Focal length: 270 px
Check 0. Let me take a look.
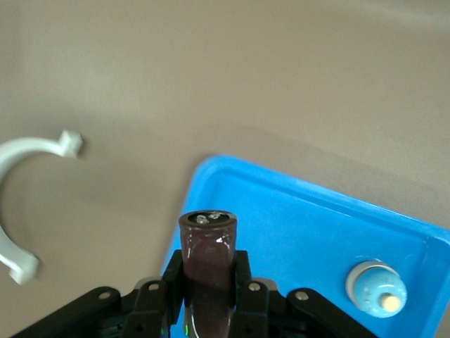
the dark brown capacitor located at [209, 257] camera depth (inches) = 5.0
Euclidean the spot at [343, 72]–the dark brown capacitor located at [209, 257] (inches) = 11.7
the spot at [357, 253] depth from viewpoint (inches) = 13.5
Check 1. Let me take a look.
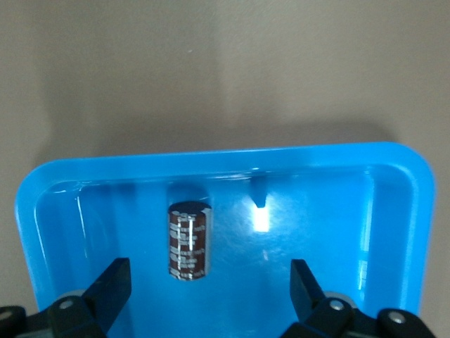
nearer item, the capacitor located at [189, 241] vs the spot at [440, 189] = capacitor located at [189, 241]
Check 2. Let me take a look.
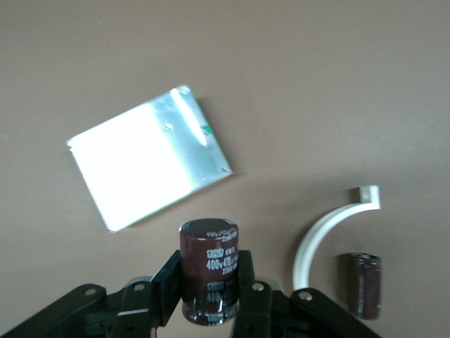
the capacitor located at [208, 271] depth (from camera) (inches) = 5.0
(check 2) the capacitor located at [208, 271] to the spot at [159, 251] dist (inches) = 7.4
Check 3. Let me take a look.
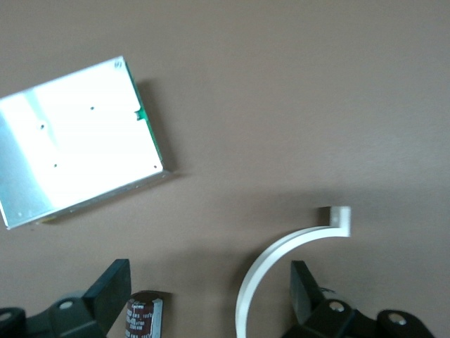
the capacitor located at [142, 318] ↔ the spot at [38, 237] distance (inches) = 4.9
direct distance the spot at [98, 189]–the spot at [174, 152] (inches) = 2.9
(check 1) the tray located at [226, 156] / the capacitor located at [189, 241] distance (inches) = 2.3
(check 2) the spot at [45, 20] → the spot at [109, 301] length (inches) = 13.3
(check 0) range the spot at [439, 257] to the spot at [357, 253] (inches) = 3.5
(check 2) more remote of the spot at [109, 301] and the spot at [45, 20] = spot at [45, 20]
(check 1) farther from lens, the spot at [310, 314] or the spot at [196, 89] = spot at [196, 89]
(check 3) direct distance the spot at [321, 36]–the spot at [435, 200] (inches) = 7.4
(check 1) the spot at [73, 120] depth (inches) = 7.2
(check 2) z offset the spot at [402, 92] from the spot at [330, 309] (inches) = 8.5
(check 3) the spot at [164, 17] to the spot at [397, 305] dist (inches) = 13.6
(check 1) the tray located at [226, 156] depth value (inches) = 6.4
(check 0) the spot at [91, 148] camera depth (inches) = 13.6
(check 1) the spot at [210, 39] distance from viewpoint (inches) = 6.9
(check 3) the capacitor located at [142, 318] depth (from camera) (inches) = 8.5
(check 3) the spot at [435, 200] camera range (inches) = 9.9
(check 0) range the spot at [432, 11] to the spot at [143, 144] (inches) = 14.9
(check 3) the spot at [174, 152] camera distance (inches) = 9.9
